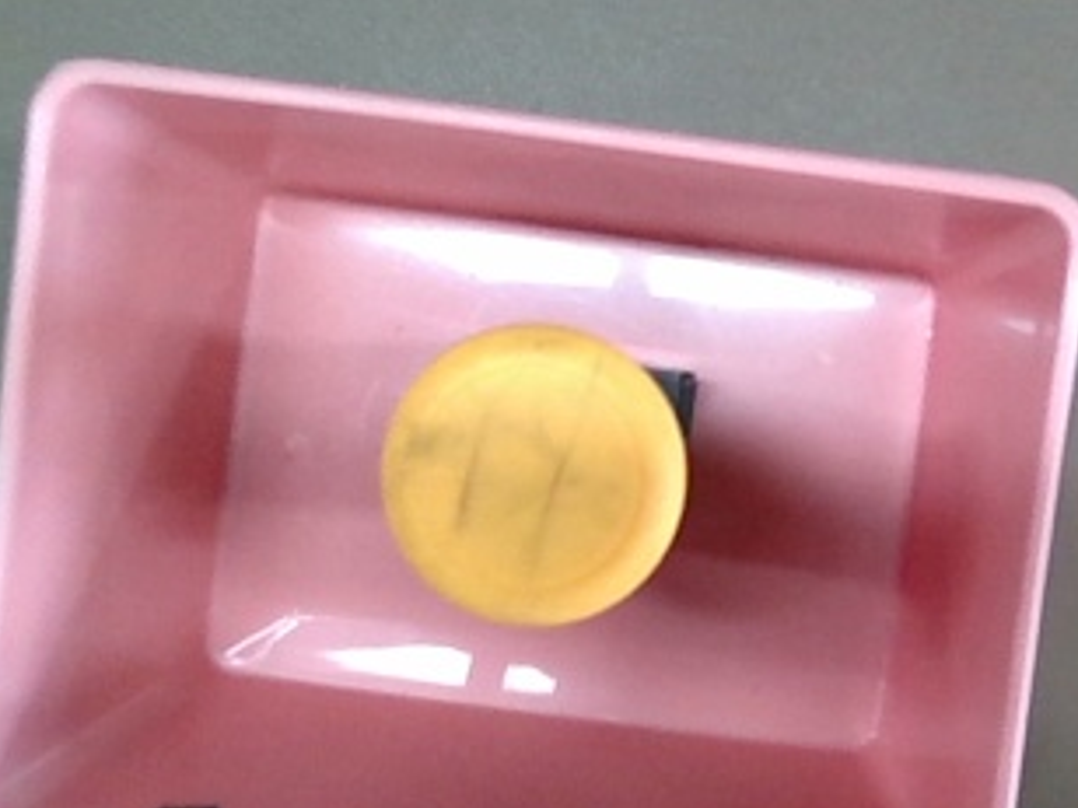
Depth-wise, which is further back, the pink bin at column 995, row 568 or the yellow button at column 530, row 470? pink bin
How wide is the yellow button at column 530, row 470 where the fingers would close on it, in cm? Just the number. 3.8
